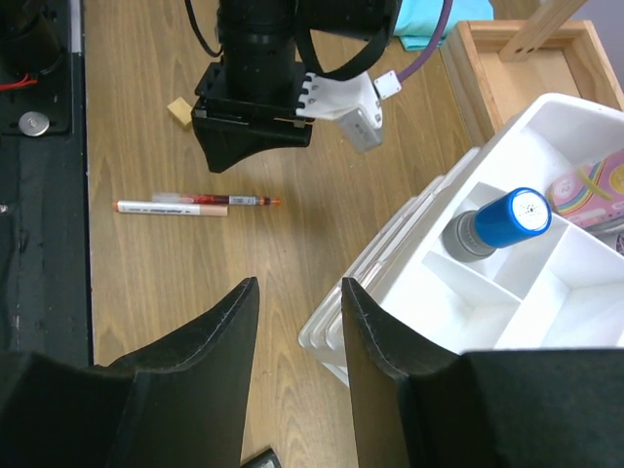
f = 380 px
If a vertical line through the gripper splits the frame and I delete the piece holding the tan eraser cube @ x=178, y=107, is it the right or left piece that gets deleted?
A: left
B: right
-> A
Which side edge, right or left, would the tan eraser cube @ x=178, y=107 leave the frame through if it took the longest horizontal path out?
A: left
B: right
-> B
